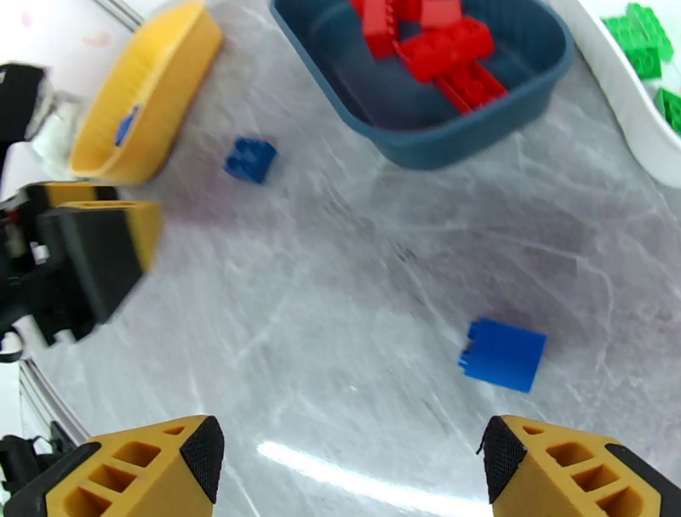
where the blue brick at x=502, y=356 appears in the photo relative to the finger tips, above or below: Above.
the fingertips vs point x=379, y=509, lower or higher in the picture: Higher.
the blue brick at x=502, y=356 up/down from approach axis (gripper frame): 3.5 cm down.
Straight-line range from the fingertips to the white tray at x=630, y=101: 23.6 cm.
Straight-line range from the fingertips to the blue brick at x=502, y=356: 10.8 cm.
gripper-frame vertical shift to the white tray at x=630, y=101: 10.4 cm up.
